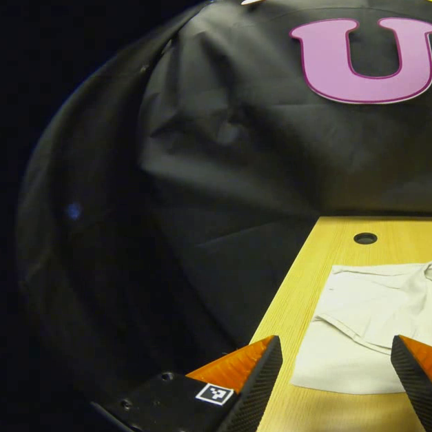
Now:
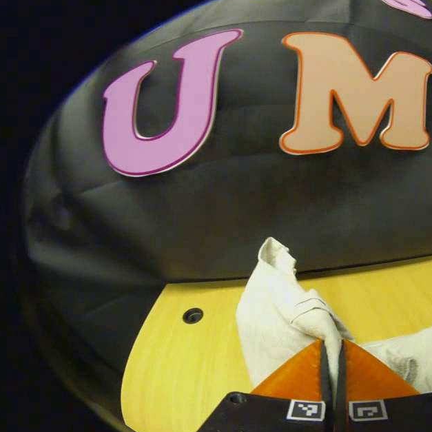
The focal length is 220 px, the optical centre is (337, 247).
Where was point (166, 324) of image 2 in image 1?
[335, 243]
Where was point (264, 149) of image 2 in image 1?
out of view
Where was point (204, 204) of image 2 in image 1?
[406, 138]
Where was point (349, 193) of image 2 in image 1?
out of view
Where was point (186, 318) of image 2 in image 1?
[357, 240]
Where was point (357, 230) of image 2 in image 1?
out of view
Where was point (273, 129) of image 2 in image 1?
out of view
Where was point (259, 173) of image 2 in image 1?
out of view
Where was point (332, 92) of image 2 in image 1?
out of view
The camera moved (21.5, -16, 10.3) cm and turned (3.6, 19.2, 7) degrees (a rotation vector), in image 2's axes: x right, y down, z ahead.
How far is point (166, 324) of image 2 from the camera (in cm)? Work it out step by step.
Same point in image 1: (335, 243)
Lens distortion: too large to triangulate
Depth ≈ 35.2 cm
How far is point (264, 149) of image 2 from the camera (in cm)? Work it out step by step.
Same point in image 1: out of view, so can't triangulate
Depth ≈ 32.2 cm
